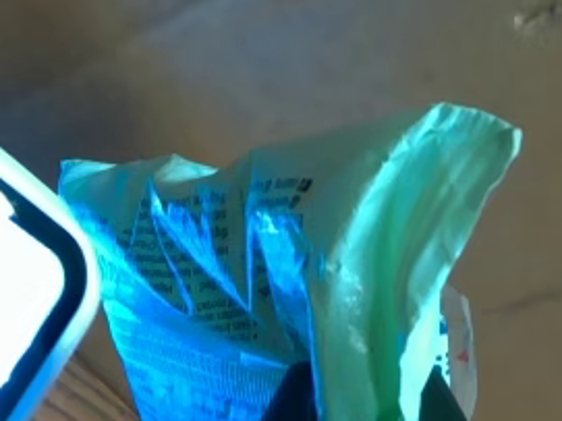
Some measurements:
Q1. How far from the camera would you say pixel (301, 96) is?
A: 5.6 inches B: 11.5 inches C: 3.9 inches D: 8.1 inches
A1. D

Q2. Is pixel (23, 305) more remote from the camera than pixel (198, 96)?
A: No B: Yes
A2. A

Q3. Is the camera more than 20 inches away from pixel (204, 17)?
A: Yes B: No
A3. B

Q4. How far into the scene is pixel (461, 71), counting from the camera?
A: 11.1 inches B: 16.9 inches C: 25.8 inches D: 7.3 inches
A4. D

Q5. Pixel (525, 266) is how far from pixel (301, 96)?
A: 3.7 inches B: 16.7 inches C: 7.9 inches D: 1.8 inches
A5. A

Q6. How far from pixel (198, 96) is pixel (204, 17)?
A: 1.1 inches B: 0.5 inches
A6. A

Q7. Measure how far pixel (461, 71) and pixel (550, 212) are from each other.
A: 2.2 inches B: 1.1 inches
A7. A

Q8. camera to pixel (525, 266) distance pls
A: 12.8 inches B: 8.7 inches
A8. B

